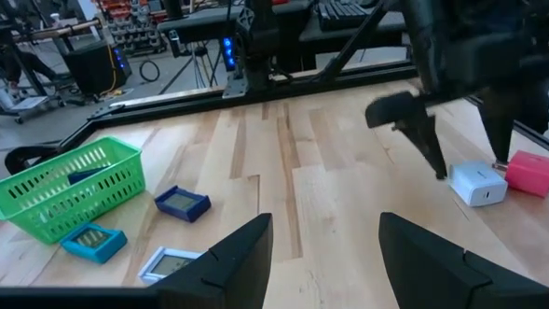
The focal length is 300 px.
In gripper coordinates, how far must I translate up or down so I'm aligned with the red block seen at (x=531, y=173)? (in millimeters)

You'd move 47 mm down.

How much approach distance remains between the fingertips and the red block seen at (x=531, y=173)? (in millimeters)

179 mm or so.

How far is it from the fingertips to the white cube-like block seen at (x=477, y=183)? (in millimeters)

Close to 243 mm.

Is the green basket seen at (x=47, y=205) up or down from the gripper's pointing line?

Move the gripper down.

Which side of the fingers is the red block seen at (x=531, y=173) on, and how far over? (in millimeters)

About 216 mm right.

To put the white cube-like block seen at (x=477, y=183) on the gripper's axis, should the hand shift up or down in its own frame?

Shift down.

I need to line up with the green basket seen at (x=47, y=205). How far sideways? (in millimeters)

About 286 mm left, I think.

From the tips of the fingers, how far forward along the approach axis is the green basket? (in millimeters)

About 193 mm along the axis.

